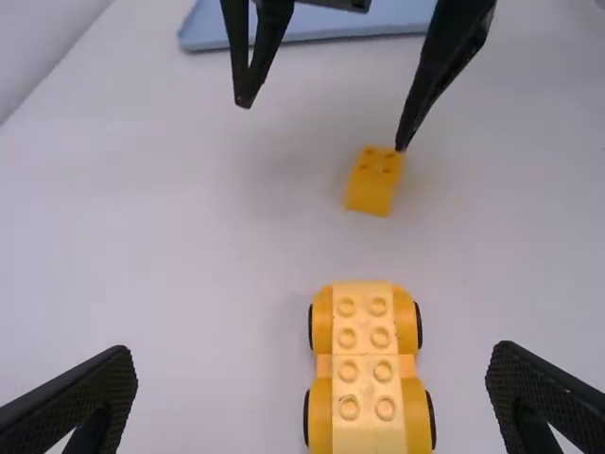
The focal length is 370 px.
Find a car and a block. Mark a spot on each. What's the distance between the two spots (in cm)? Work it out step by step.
Car: pixel (370, 375), depth ≈ 17.2 cm
Block: pixel (375, 182), depth ≈ 26.1 cm
Offset in the image plane ≈ 10.3 cm
Depth offset = 26.1 - 17.2 = 8.9 cm
Total distance = sqrt(offset in the image plane^2 + depth offset^2) = sqrt(10.3^2 + 8.9^2) = 13.6 cm
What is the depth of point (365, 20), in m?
0.43
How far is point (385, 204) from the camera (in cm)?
26.3
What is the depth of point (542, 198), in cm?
26.4
